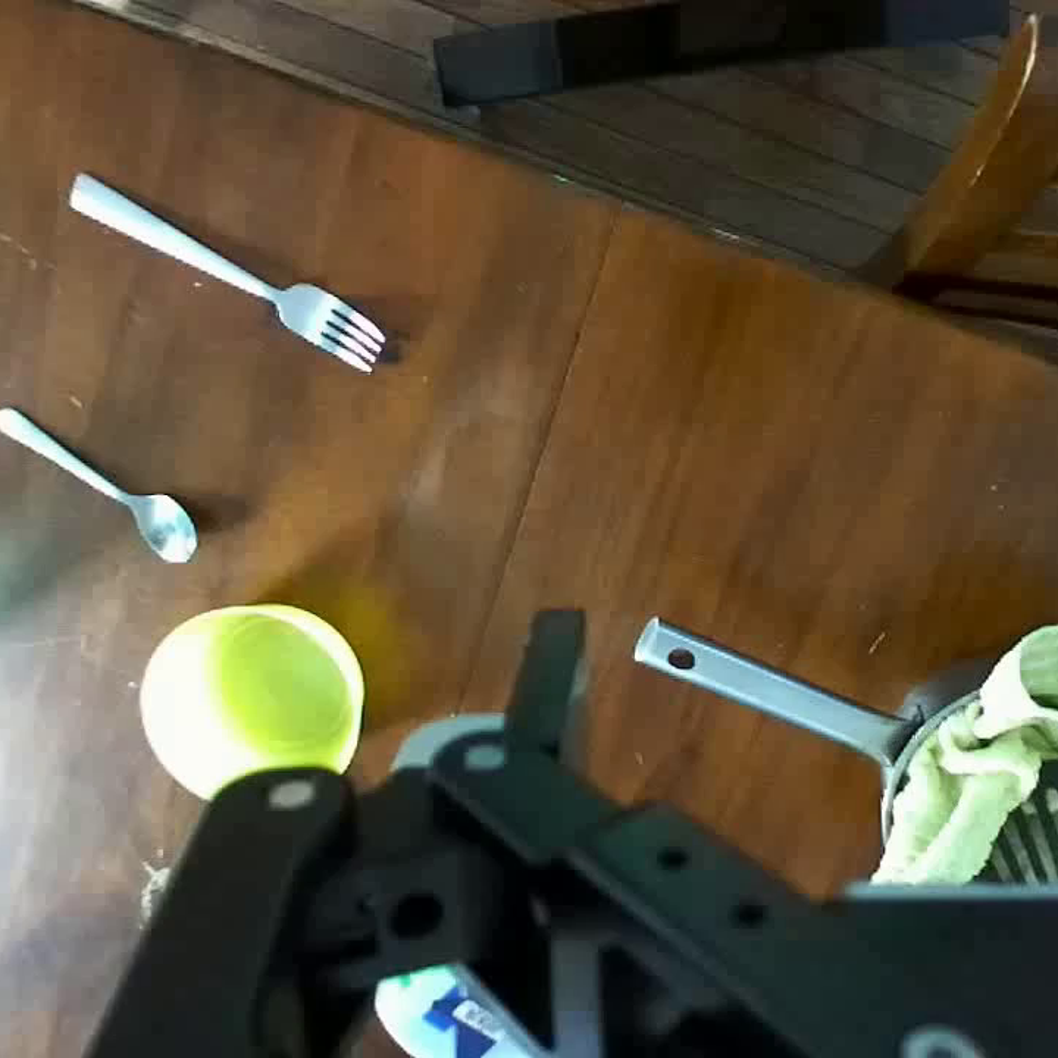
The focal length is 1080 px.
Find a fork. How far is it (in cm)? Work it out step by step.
Location: (312, 310)
Edge pixels: (76, 180), (380, 352)
Size in pixels = √((380 - 76)² + (352 - 180)²) = 349 px
Physical size ≈ 18.5 cm
Distance = focal length × physical size / size in pixels = 1080 × 18.5 / 349 = 57.2 cm
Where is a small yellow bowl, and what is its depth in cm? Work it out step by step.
Location: (253, 670)
Edge pixels: (143, 718), (360, 673)
Size in pixels = √((360 - 143)² + (718 - 673)²) = 222 px
Physical size ≈ 12.3 cm
Distance = focal length × physical size / size in pixels = 1080 × 12.3 / 222 = 59.8 cm
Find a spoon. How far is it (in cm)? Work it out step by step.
Location: (162, 519)
Edge pixels: (15, 410), (195, 550)
Size in pixels = √((195 - 15)² + (550 - 410)²) = 228 px
Physical size ≈ 12.5 cm
Distance = focal length × physical size / size in pixels = 1080 × 12.5 / 228 = 59.2 cm
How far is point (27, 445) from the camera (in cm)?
61.7
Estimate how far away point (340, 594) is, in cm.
63.2
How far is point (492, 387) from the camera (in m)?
0.599
